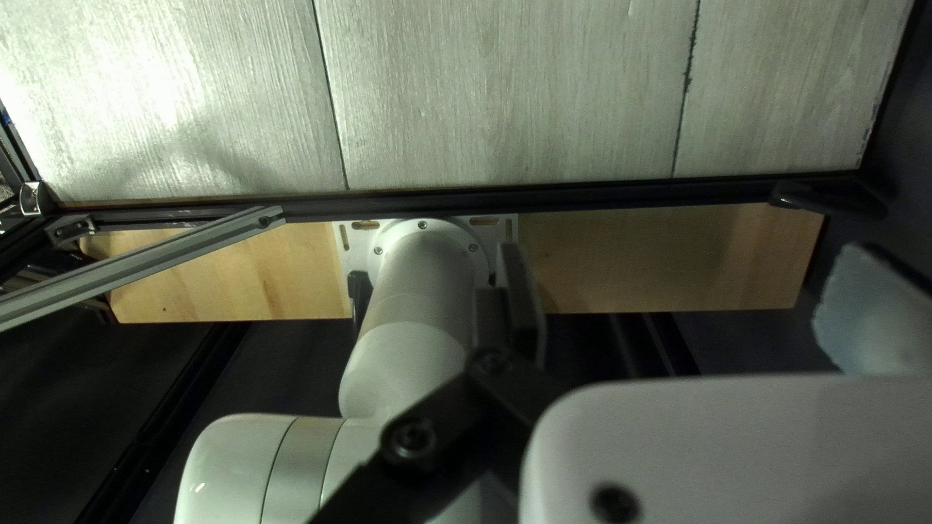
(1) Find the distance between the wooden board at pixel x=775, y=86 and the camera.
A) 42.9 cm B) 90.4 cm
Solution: A) 42.9 cm
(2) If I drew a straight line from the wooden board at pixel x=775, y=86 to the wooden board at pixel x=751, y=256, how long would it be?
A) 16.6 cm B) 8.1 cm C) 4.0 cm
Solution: A) 16.6 cm
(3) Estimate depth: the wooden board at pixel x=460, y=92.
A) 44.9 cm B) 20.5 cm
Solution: A) 44.9 cm
